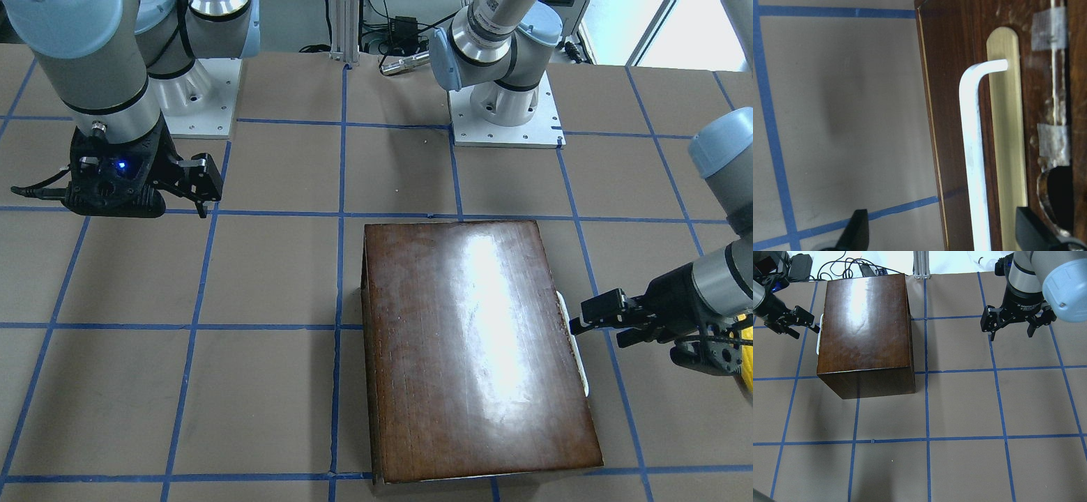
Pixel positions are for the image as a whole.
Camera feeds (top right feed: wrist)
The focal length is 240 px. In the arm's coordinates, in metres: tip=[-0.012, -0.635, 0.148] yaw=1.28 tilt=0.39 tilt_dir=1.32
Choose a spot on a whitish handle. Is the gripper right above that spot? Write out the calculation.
Whitish handle: pixel (974, 156)
Spot straight below the gripper: (886, 162)
Gap right in the picture ≈ 0.022 m
Gap up in the picture ≈ 0.037 m
Picture right, in the arm's axes = (cos(yaw), sin(yaw)) = (cos(1.28), sin(1.28)) = (0.287, 0.958)
Picture up, in the arm's axes = (-sin(yaw), cos(yaw)) = (-0.958, 0.287)
Move = gap right * picture right + gap up * picture up = 0.022 * (0.287, 0.958) + 0.037 * (-0.958, 0.287) = (-0.029, 0.032) m
Target = tip + move = (-0.012, -0.635) + (-0.029, 0.032) = (-0.041, -0.603) m
Length of the move = sqrt((-0.029)^2 + 0.032^2) = 0.043 m
Lined up (within 0.02 m)? 0.043 >= 0.02, so no
